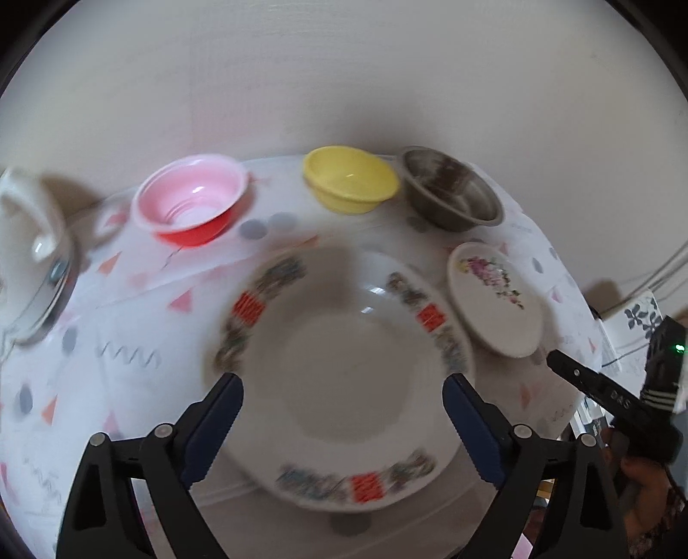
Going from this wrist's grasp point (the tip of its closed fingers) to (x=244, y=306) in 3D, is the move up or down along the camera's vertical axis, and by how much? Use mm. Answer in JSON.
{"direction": "up", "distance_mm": 29}

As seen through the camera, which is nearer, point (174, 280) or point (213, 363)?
point (213, 363)

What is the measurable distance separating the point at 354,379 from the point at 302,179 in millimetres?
254

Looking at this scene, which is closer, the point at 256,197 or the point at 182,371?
the point at 182,371

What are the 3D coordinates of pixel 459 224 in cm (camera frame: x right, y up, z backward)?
(15.0, 9.4, -30.3)

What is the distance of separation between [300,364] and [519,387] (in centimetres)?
23.8

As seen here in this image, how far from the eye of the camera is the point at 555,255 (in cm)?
40.0

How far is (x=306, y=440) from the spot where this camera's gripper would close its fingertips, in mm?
66

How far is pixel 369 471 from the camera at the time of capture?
0.141 m

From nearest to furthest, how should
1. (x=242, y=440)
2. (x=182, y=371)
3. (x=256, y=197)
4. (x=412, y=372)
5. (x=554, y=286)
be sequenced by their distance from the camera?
(x=242, y=440) < (x=182, y=371) < (x=412, y=372) < (x=256, y=197) < (x=554, y=286)

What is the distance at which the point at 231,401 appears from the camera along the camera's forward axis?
90 millimetres

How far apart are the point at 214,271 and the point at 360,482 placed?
20.5 centimetres

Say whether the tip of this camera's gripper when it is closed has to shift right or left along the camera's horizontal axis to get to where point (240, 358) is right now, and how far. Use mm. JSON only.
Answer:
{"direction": "left", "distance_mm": 65}

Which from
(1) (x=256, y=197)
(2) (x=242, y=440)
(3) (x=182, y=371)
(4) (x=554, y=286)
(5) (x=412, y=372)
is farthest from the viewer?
(4) (x=554, y=286)

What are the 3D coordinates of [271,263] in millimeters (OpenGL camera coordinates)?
(-52, 26, -193)

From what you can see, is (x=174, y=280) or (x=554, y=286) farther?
(x=554, y=286)

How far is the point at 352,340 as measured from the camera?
0.207 meters

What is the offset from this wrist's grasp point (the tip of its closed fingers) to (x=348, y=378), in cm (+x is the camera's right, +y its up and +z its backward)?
(0.5, -2.6, -6.2)

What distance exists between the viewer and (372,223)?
0.298 m

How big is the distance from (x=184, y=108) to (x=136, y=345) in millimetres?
262

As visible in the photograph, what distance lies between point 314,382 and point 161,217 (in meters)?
0.223

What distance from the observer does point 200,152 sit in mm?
269

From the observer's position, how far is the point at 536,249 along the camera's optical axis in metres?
0.386

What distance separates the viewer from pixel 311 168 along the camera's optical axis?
0.279m

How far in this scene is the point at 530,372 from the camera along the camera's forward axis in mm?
247

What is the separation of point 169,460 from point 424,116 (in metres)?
0.540

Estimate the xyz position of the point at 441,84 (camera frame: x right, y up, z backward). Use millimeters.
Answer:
(175, 374, -322)
